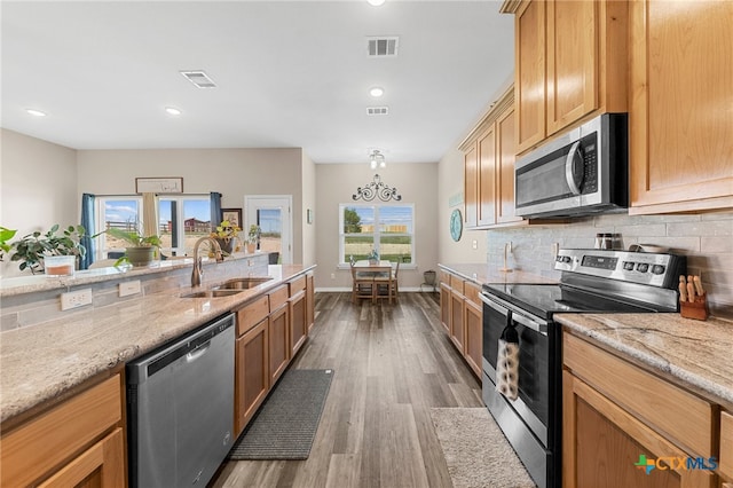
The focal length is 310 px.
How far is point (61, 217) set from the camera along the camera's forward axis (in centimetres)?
555

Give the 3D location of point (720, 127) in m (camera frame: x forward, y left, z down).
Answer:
(0.94, -1.08, -0.35)

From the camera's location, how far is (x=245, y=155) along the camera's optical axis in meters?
5.79

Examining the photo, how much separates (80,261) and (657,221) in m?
7.89

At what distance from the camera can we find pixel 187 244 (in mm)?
5938

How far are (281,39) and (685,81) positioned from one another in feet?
8.64

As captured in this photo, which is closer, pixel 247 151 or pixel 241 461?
pixel 241 461

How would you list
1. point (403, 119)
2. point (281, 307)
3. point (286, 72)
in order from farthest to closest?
point (403, 119) → point (286, 72) → point (281, 307)

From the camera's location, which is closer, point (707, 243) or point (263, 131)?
point (707, 243)

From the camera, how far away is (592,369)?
1123mm

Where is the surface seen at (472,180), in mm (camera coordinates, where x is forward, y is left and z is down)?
(3311, -1138, -683)

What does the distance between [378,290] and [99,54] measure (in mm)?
5138

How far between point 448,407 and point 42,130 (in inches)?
269

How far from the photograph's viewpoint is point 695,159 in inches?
39.6

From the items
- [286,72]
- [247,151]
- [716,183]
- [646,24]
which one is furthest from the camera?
[247,151]

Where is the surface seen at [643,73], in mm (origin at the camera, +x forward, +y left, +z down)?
(1196, -1074, -660)

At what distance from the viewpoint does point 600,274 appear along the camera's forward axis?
1.69 metres

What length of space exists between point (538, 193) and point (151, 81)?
3.91m

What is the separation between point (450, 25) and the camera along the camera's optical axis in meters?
2.42

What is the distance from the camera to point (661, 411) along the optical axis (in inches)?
33.3

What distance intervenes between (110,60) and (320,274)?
490 centimetres

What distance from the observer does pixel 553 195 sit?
1694 millimetres
